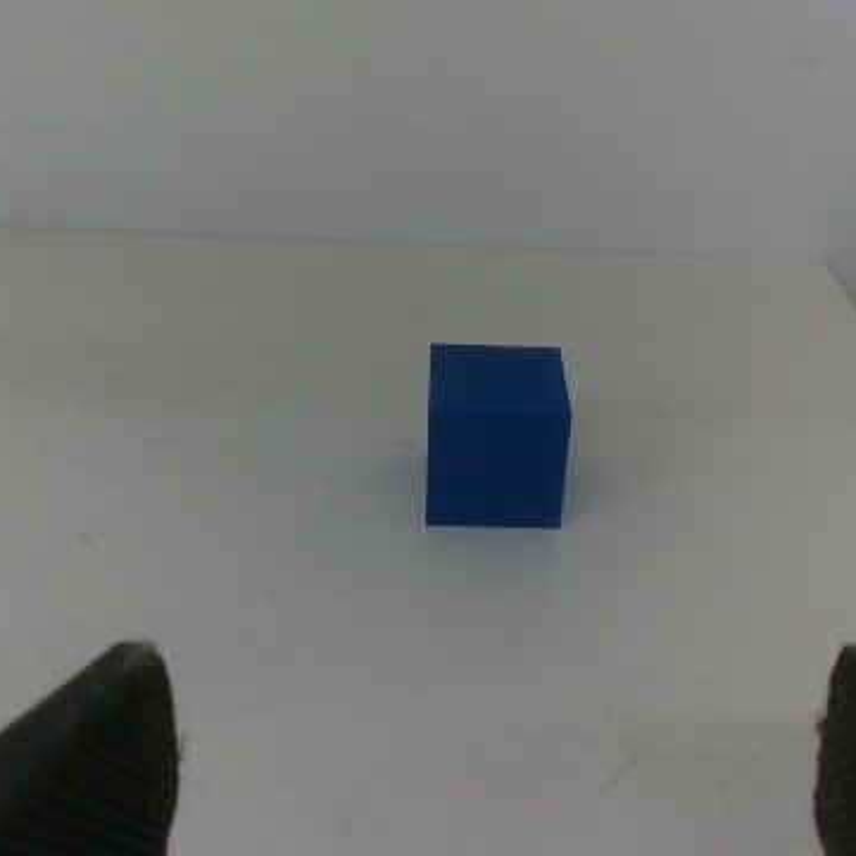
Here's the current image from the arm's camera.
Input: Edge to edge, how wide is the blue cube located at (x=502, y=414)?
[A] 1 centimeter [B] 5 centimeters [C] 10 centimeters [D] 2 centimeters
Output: [B] 5 centimeters
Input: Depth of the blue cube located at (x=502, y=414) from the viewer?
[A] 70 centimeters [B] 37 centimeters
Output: [B] 37 centimeters
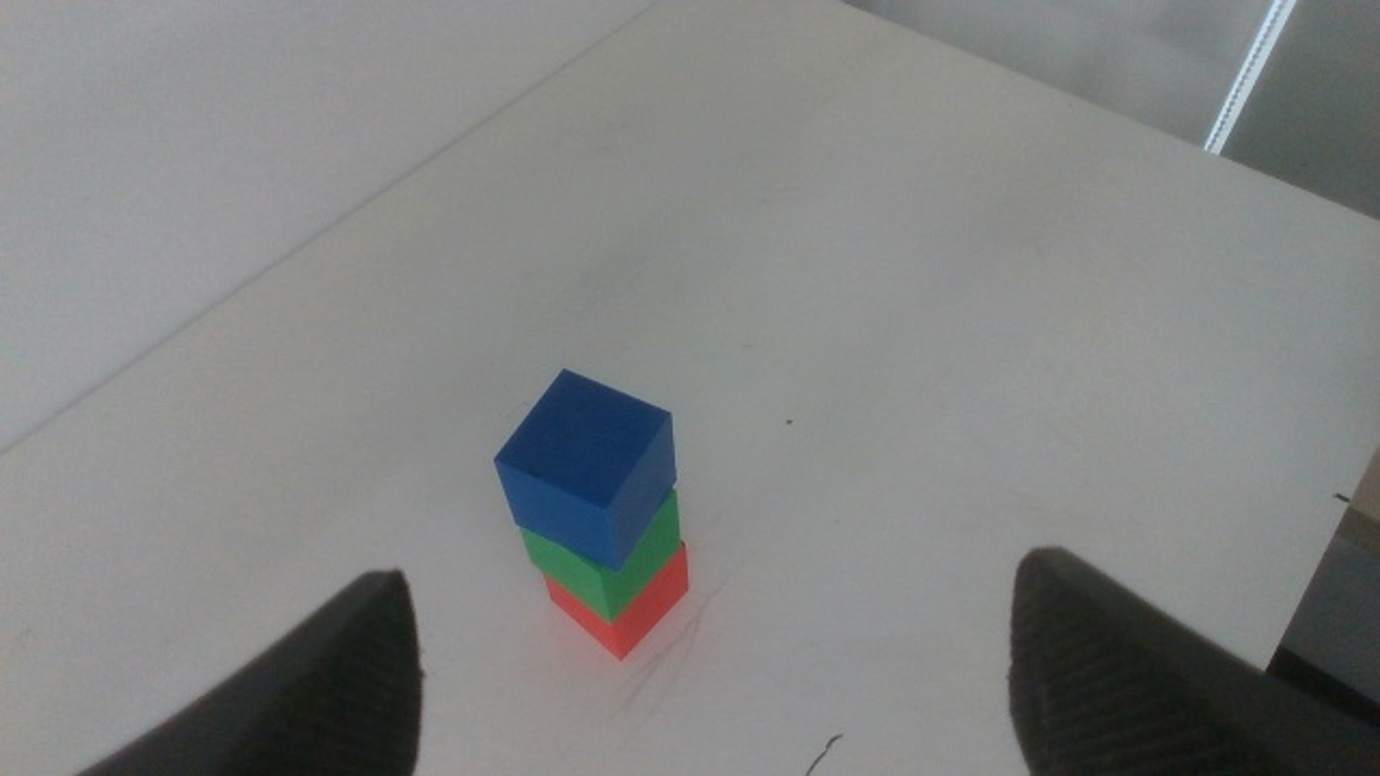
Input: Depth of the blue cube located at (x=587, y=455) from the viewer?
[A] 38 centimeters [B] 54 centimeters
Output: [A] 38 centimeters
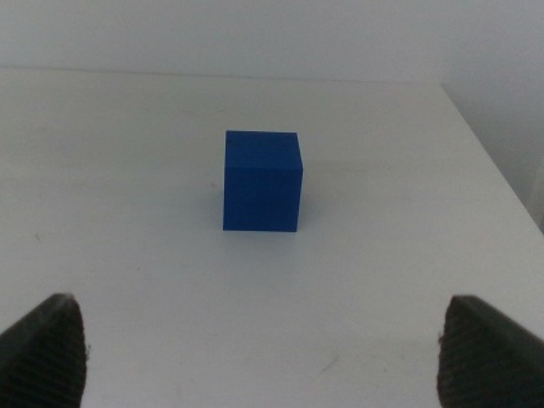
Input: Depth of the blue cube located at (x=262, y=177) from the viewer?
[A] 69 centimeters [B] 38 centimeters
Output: [B] 38 centimeters
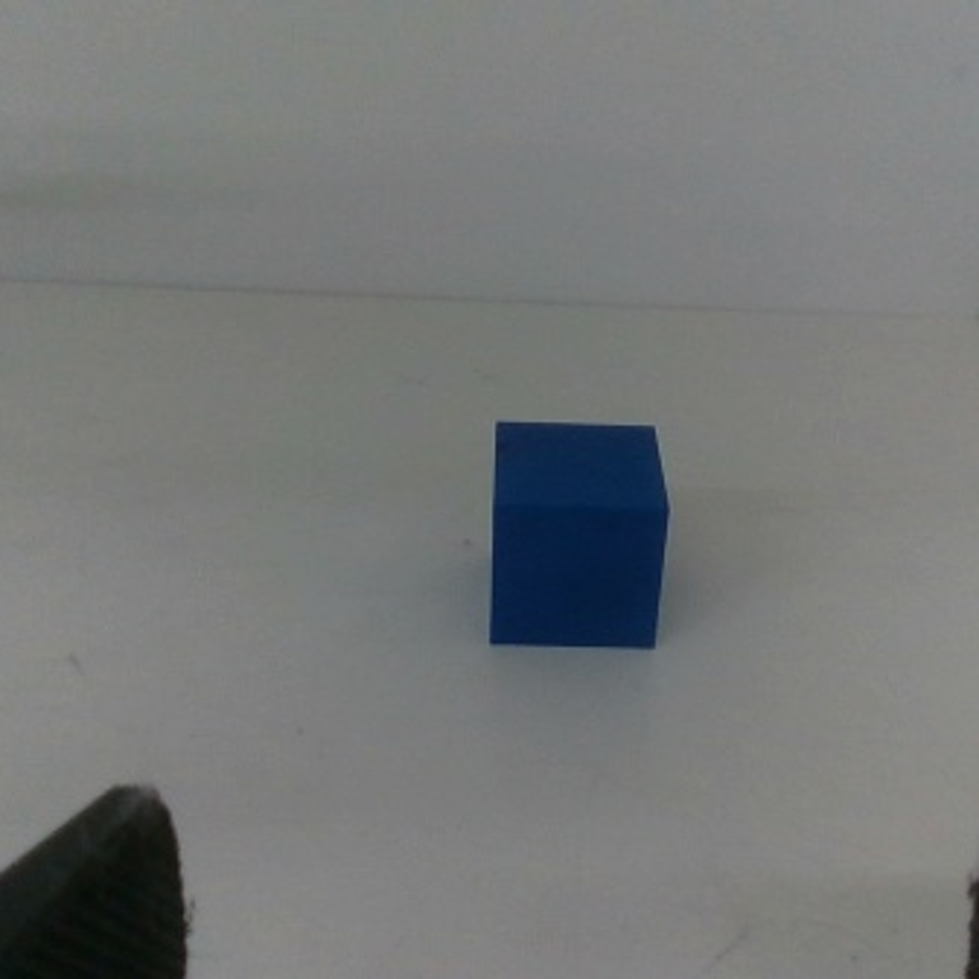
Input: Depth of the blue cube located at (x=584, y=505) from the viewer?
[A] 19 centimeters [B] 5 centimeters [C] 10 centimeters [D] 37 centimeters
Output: [D] 37 centimeters
